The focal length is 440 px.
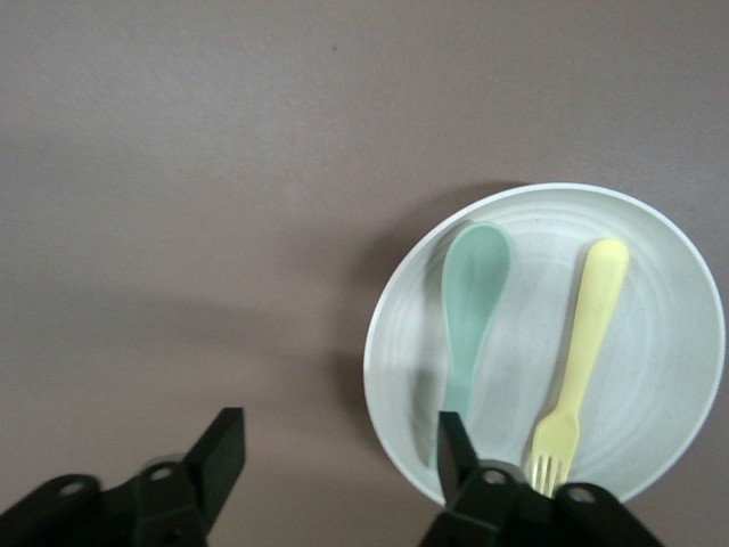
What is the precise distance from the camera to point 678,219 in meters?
0.258

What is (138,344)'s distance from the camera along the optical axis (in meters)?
0.261

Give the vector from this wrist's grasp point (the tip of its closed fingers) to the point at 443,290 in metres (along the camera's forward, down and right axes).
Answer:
(0.084, -0.056, 0.053)

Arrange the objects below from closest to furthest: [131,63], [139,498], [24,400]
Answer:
1. [139,498]
2. [131,63]
3. [24,400]

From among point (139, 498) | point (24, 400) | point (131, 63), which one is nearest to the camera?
point (139, 498)

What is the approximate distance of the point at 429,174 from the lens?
0.248 metres

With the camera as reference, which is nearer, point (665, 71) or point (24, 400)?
point (665, 71)

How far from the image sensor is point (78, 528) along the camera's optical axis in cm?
9.8

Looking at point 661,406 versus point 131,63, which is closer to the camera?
point 131,63

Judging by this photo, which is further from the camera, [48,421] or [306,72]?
[48,421]

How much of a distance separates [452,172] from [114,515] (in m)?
0.215

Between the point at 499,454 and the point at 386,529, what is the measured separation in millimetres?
90

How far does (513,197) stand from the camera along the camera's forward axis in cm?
23.6

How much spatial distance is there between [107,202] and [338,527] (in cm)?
24.6

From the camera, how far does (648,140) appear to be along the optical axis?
24.8cm

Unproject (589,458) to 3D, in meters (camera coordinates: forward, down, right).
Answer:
(0.278, 0.115, 0.141)

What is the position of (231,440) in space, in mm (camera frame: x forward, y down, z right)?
(142, 52, -44)

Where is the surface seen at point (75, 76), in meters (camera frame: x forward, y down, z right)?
(0.233, -0.107, -0.155)

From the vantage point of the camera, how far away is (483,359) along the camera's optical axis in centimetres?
26.8

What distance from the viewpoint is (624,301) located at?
263 millimetres

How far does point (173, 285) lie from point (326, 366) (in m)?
0.101

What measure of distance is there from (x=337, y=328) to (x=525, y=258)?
0.118 meters

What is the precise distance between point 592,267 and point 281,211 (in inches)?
7.12

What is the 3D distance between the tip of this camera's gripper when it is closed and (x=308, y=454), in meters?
0.127

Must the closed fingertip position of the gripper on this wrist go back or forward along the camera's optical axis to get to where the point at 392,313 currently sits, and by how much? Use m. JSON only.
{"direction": "forward", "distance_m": 0.092}

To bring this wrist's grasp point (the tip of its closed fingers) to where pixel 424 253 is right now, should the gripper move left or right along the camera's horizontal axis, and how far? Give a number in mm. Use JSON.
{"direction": "right", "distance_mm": 41}

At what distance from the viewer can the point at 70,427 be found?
0.270 metres
